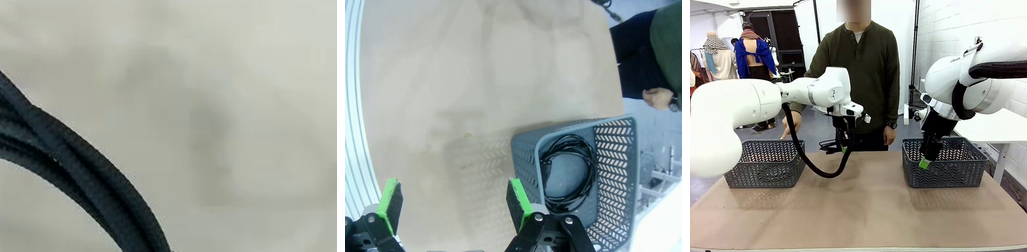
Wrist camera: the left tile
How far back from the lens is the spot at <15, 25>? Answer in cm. Around 25 centimeters.
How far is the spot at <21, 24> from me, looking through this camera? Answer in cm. Roughly 25 centimeters.
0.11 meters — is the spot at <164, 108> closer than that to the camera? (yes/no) No
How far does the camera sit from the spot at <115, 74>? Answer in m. Approximately 0.26 meters.
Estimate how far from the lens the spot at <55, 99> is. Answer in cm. Approximately 26 centimeters.
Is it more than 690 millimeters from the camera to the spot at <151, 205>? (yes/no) No
